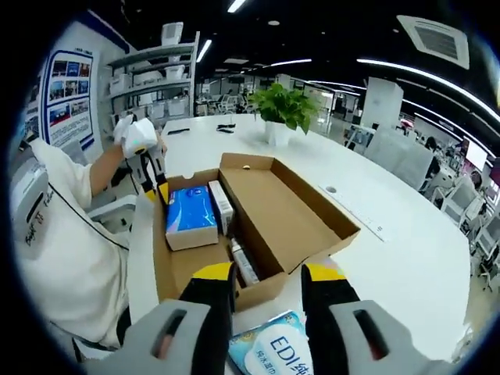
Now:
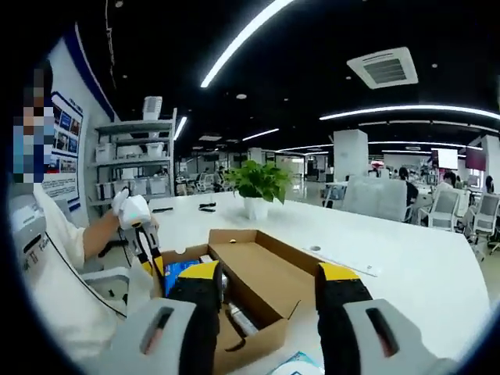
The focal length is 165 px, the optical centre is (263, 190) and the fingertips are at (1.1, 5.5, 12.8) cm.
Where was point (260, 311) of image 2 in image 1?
[262, 254]
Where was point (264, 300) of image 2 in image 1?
[268, 245]
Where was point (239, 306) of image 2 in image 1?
[242, 244]
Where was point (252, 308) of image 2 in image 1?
[255, 249]
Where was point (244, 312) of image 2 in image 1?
[246, 251]
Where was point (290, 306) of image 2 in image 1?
[293, 263]
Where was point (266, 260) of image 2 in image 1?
[279, 192]
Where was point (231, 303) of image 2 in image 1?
[234, 239]
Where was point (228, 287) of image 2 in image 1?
[233, 221]
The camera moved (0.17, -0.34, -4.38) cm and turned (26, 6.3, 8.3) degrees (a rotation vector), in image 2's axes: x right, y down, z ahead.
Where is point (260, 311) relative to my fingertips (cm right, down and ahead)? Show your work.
Match in image 1: (262, 254)
Lens distortion: too large to triangulate
Estimated depth ≈ 20.5 cm
Right of the camera ≈ -0.5 cm
Down from the camera ≈ 18.8 cm
From the fingertips = (right, down, depth) − fingertips = (-0.5, 18.8, 20.5) − (1.1, 5.5, 12.8) = (-1.6, 13.3, 7.7) cm
If I closed now, would that point be between the fingertips? no
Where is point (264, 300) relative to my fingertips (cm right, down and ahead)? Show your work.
Match in image 1: (268, 245)
Lens distortion: too large to triangulate
Estimated depth ≈ 20.1 cm
Right of the camera ≈ 0.1 cm
Down from the camera ≈ 16.1 cm
From the fingertips = (right, down, depth) − fingertips = (0.1, 16.1, 20.1) − (1.1, 5.5, 12.8) = (-1.0, 10.6, 7.3) cm
If I closed now, would that point be between the fingertips? no
